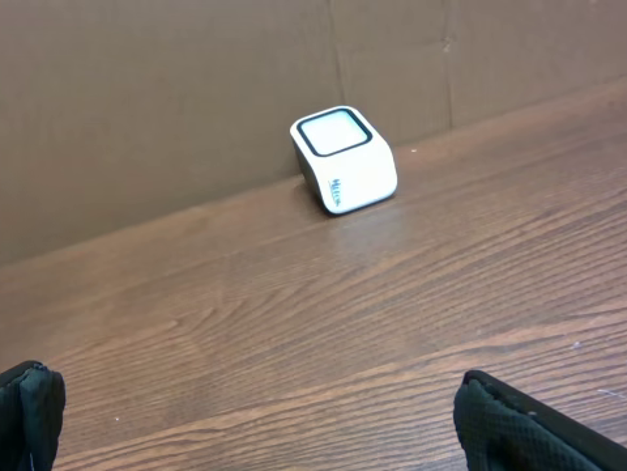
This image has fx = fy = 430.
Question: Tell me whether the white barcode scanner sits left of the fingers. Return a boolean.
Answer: false

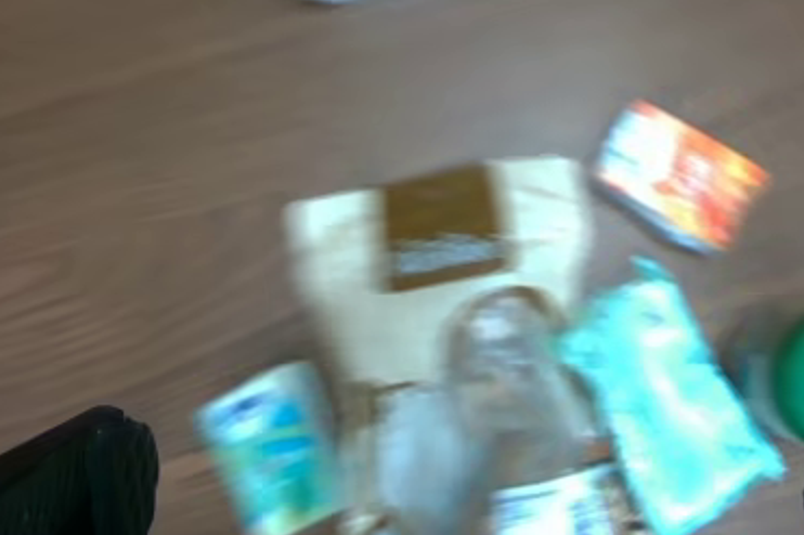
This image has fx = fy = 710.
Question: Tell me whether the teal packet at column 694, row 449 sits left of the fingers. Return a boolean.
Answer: false

